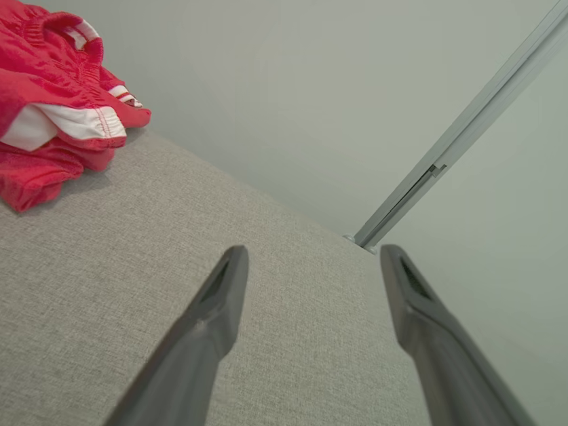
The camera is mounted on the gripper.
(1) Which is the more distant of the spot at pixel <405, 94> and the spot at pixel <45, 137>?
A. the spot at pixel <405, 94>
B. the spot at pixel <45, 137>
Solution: A.
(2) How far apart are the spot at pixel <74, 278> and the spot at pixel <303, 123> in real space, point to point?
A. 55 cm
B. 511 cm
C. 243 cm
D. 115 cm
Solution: A.
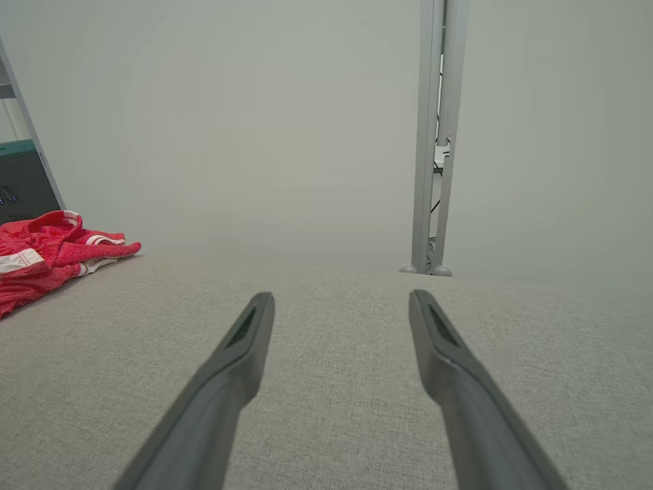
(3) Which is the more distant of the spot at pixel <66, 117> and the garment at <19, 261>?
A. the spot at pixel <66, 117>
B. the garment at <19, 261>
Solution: A.
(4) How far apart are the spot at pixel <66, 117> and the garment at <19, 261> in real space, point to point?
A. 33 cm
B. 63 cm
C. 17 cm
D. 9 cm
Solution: B.
